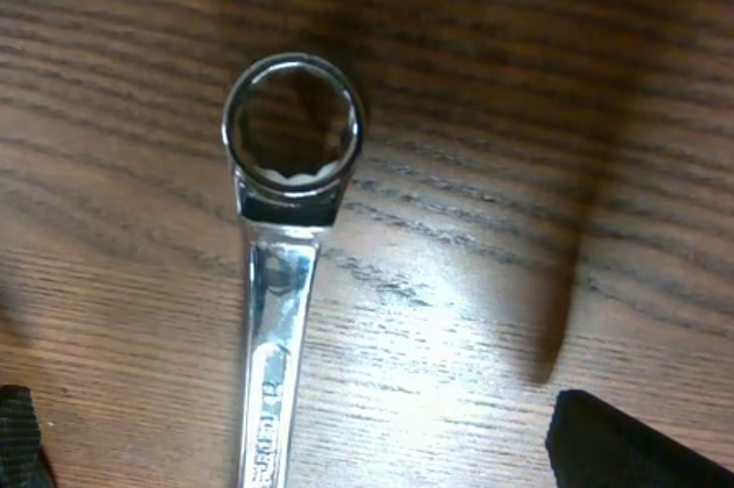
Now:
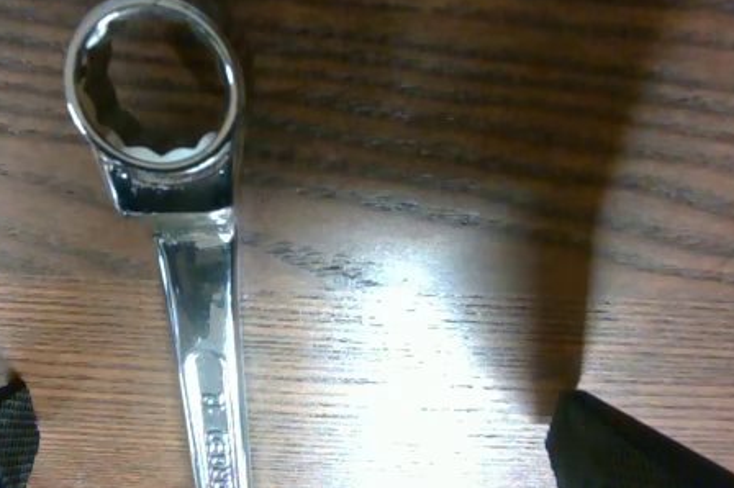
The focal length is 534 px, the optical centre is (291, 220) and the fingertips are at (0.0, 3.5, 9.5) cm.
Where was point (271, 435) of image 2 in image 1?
[308, 429]
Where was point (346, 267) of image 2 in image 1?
[403, 287]
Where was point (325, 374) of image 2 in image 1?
[367, 379]
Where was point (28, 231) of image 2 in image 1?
[138, 224]
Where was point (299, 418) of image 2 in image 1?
[336, 416]
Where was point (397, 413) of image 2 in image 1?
[425, 422]
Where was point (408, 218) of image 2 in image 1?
[464, 251]
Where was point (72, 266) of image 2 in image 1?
[168, 258]
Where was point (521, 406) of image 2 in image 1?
[535, 429]
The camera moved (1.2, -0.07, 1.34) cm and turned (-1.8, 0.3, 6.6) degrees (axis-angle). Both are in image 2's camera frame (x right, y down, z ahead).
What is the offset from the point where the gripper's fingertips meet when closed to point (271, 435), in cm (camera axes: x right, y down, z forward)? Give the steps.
In image 1: (308, 429)
Lens distortion: small
Without the rotation = (308, 429) rotated by (1.8, -0.3, -6.6) degrees = (328, 407)
Shift in x = 328 − 271 = 57 px
Pixels from centre = 328 − 291 = 37 px
Depth = (focal length × move right − pixels from centre × move ahead) / shift = (534 × 1.2 − 37 × 1.34) / 57 = (640.8 − 49.58) / 57 = 591.22 / 57 = 10.4 cm
Right of the camera = (x − centre x) × depth / focal length = (271 − 291) × 10.4 / 534 = -0.4 cm
Down from the camera = (y − centre y) × depth / focal length = (435 − 220) × 10.4 / 534 = 4.2 cm
From the fingertips = (right, down, depth) − fingertips = (-0.4, 4.2, 10.4) − (0.0, 3.5, 9.5) = (-0.4, 0.7, 0.9) cm
Would the fingertips close on that exact spot? maybe
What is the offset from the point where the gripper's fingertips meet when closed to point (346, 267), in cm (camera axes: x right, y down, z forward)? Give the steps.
In image 1: (403, 287)
Lens distortion: small
Without the rotation = (403, 287) rotated by (1.8, -0.3, -6.6) degrees = (406, 257)
Shift in x = 406 − 346 = 60 px
Pixels from centre = 406 − 291 = 115 px
Depth = (focal length × move right − pixels from centre × move ahead) / shift = (534 × 1.2 − 115 × 1.34) / 60 = (640.8 − 154.1) / 60 = 486.7 / 60 = 8.1 cm
Right of the camera = (x − centre x) × depth / focal length = (346 − 291) × 8.1 / 534 = 0.8 cm
Down from the camera = (y − centre y) × depth / focal length = (267 − 220) × 8.1 / 534 = 0.7 cm
From the fingertips = (right, down, depth) − fingertips = (0.8, 0.7, 8.1) − (0.0, 3.5, 9.5) = (0.8, -2.8, -1.4) cm
Would the fingertips close on that exact spot? no
